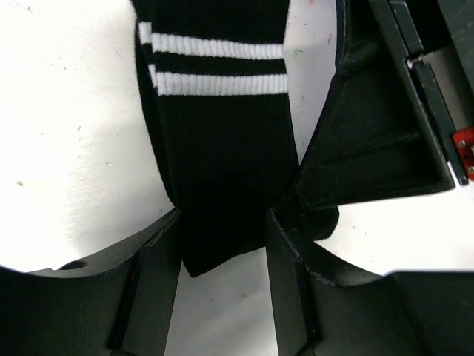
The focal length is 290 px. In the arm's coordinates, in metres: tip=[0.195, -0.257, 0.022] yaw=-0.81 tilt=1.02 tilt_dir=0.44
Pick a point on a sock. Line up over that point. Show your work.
Sock: pixel (211, 70)
Spot straight below the gripper: (217, 213)
Offset right in the picture ≈ -0.008 m
Offset up in the picture ≈ 0.076 m
Picture right, in the arm's axes = (cos(yaw), sin(yaw)) = (cos(-0.81), sin(-0.81)) = (0.689, -0.724)
Picture up, in the arm's axes = (-sin(yaw), cos(yaw)) = (0.724, 0.689)
Move = offset right × picture right + offset up × picture up = -0.008 × (0.689, -0.724) + 0.076 × (0.724, 0.689) = (0.050, 0.058) m
Target = tip + move = (0.195, -0.257) + (0.050, 0.058) = (0.245, -0.199) m
Distance to move = √(0.050² + 0.058²) = 0.077 m
Lined up already (within 0.02 m)? 0.077 ≥ 0.02, so no
